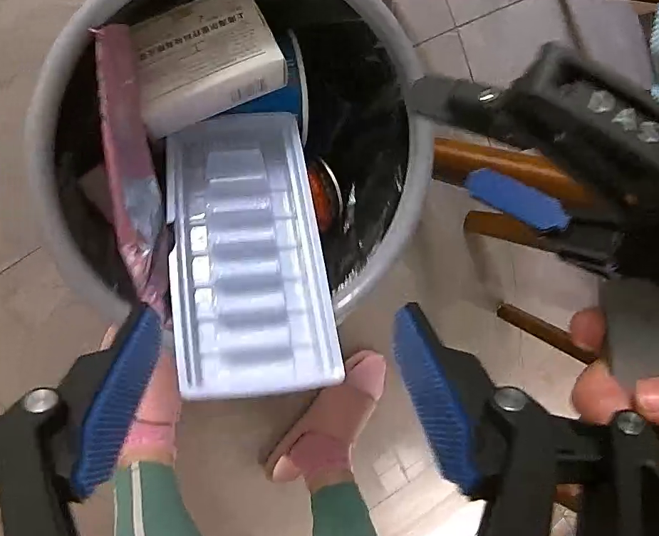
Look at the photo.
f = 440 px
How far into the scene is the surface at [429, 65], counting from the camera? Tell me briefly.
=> Approximately 19.8 in.
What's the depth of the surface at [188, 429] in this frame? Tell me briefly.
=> 19.9 in.
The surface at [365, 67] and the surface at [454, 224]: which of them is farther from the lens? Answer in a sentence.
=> The surface at [454, 224] is deeper.
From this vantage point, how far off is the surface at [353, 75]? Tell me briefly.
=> Somewhere near 7.5 in.
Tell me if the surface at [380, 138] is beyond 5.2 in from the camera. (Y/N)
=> Y
